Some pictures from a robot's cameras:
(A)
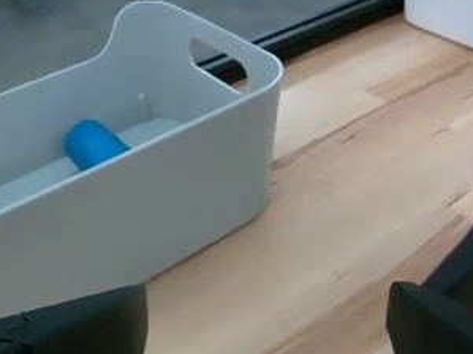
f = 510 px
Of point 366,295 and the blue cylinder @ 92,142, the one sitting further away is the blue cylinder @ 92,142.
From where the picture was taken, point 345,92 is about 38.1 cm away.
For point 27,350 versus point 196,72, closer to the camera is point 27,350.
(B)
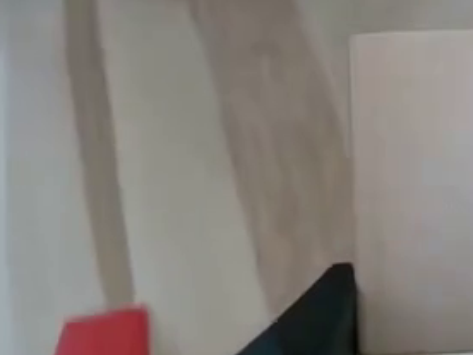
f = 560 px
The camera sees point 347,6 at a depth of 25.5 cm.
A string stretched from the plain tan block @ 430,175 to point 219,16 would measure 19.4 cm.
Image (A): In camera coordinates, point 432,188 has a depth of 29.5 cm.
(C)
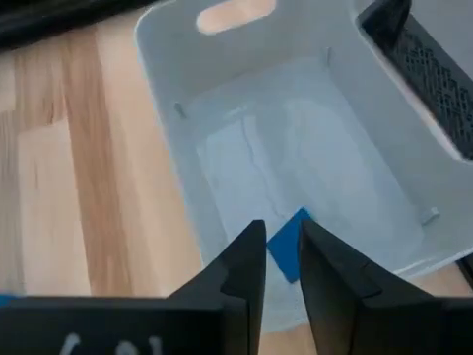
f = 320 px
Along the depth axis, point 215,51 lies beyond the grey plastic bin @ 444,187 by 6.0 cm.
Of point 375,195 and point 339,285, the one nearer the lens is point 339,285.
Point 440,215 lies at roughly 17.9 cm from the camera.
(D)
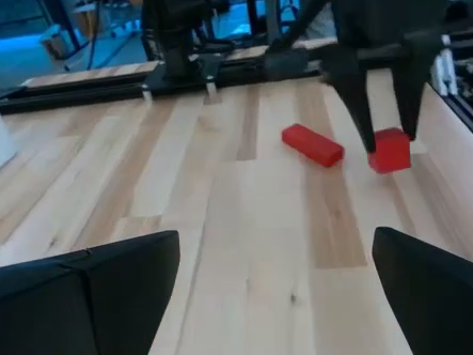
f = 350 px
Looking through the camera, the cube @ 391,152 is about 29.9 cm away.
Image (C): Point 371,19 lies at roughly 21.6 cm from the camera.
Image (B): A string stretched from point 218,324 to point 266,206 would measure 4.6 cm.
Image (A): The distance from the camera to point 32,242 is 19.1 cm.
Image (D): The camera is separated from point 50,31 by 389.4 cm.
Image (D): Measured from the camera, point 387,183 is 32.0 cm away.
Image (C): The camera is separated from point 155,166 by 24.6 cm.
